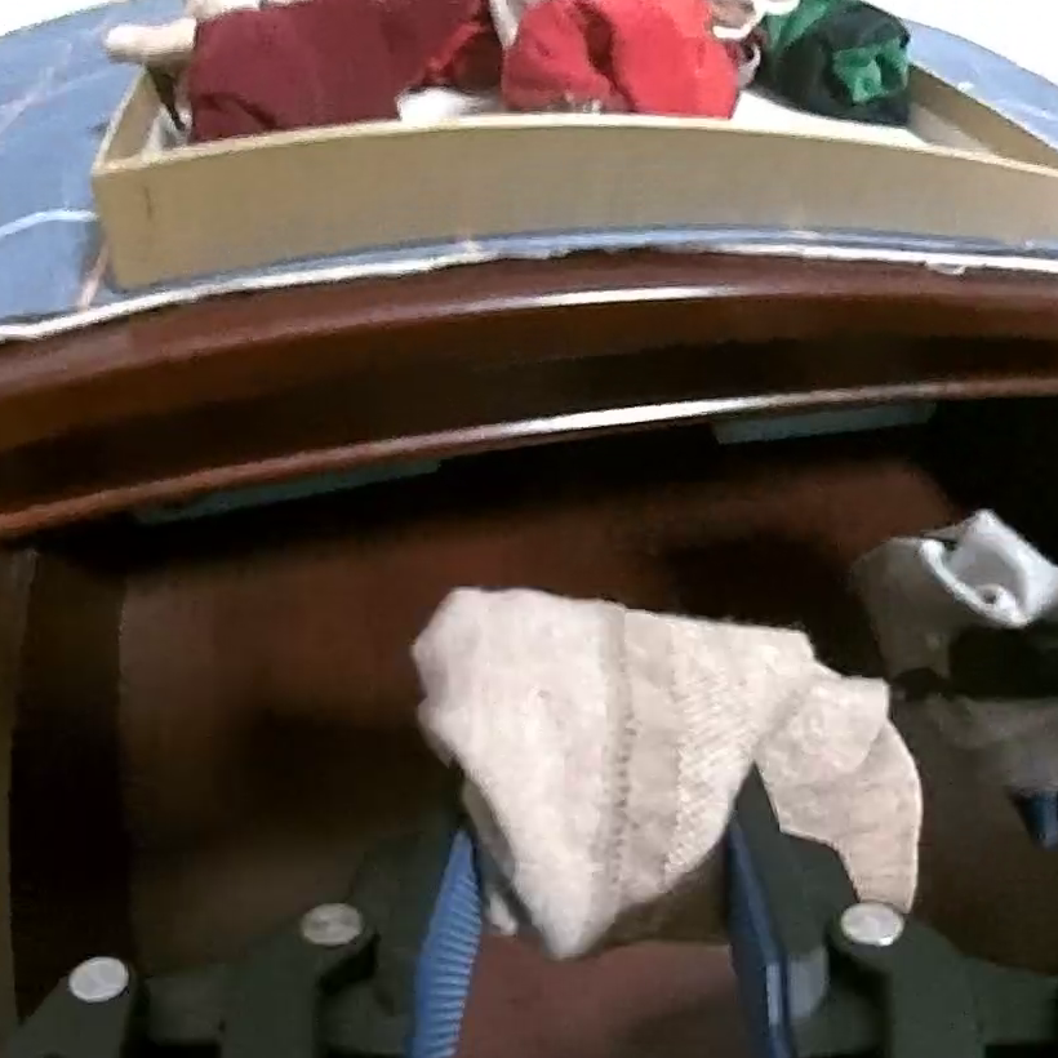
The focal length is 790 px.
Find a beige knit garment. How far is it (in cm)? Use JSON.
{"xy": [607, 734], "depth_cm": 9.5}
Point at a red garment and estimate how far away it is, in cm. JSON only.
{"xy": [621, 48], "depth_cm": 17.3}
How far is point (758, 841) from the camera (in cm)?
9.1
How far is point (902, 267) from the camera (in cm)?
19.7
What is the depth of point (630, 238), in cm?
17.5
